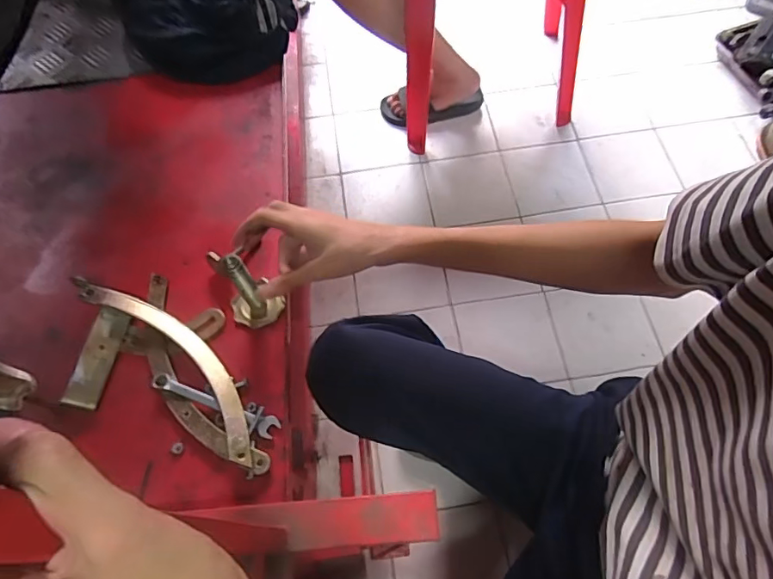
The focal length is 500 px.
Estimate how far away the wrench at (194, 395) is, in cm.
49.1
